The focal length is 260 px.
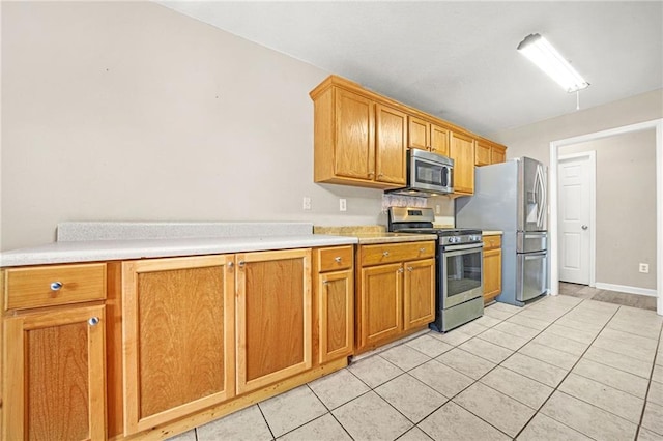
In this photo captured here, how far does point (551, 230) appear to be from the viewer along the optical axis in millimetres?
3588

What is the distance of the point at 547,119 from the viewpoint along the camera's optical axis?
3.64 meters

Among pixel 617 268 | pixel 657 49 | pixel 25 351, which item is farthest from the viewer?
pixel 617 268

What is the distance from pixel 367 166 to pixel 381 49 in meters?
0.97

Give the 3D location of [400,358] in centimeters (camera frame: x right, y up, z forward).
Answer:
(52, -104, 193)

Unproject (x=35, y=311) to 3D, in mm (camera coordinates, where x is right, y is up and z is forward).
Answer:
(-1091, -334, 946)

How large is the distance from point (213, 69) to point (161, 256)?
1.49m

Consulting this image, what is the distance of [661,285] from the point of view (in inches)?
111

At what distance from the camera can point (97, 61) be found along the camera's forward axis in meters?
1.54

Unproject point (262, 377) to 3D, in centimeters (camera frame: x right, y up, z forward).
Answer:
(-39, -88, 144)

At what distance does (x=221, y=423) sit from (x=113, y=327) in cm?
73

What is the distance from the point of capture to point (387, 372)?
1762 mm

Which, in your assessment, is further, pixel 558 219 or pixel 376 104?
pixel 558 219

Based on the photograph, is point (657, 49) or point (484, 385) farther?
point (657, 49)

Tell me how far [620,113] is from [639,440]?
3628 mm

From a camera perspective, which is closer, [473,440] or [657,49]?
[473,440]

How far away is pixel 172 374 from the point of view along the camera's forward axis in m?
1.20

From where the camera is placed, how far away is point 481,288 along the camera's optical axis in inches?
107

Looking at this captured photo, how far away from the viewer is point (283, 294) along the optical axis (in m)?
1.50

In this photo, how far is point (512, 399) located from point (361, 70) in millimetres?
2759

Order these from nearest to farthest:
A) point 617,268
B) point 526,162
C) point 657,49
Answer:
point 657,49
point 526,162
point 617,268

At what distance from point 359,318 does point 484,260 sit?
1926mm

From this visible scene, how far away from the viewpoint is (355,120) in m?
2.26
